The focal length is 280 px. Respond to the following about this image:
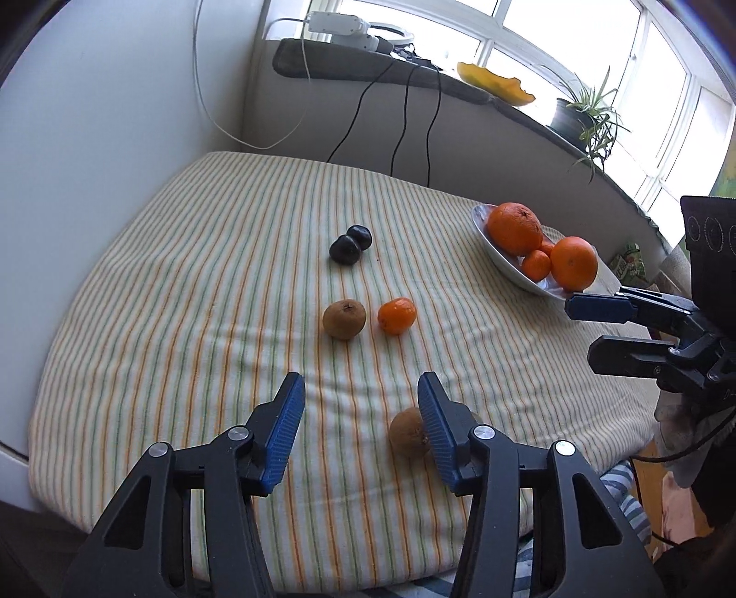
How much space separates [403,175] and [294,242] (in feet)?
1.328

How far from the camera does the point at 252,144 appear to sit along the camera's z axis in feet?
1.588

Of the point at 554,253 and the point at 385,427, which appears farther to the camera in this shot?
the point at 554,253

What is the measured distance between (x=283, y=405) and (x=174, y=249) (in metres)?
0.191

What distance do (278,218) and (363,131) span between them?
33.4 cm

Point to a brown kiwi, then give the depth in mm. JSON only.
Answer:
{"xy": [344, 319], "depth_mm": 173}

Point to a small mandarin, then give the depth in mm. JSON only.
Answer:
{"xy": [397, 315], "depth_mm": 189}

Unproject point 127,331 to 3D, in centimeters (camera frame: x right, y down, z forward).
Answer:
(-15.7, 1.8, 14.0)

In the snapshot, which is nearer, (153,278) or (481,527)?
(481,527)

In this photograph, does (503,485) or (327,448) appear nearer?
(503,485)

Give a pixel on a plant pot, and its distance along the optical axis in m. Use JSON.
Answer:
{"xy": [568, 122], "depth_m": 0.463}

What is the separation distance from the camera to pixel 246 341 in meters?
0.164

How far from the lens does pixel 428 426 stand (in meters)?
0.092

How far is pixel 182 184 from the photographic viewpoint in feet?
0.873

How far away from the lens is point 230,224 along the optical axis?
238 millimetres

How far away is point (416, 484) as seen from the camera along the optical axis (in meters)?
0.130

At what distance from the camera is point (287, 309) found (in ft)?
0.621

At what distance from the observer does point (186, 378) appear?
0.445 ft

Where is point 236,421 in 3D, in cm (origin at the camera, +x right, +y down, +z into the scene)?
(-6.7, 6.1, 13.0)

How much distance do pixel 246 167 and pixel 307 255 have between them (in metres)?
0.195
